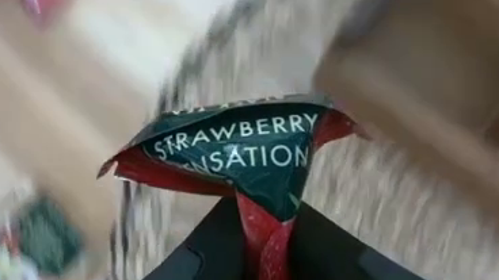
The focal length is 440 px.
The camera is separated from the red tea sachet seen at x=236, y=155 by 8.7 cm.
Seen from the camera, the tray seen at x=487, y=75 lies at a depth of 23.7 cm.
Taking depth into account, the red tea sachet seen at x=236, y=155 and the tray seen at x=487, y=75 are 19.9 cm apart.
For the point at x=254, y=153 versus the point at x=287, y=92, the deeper object is the point at x=287, y=92.
The distance from the camera to the point at x=103, y=182 is 23.9 cm.
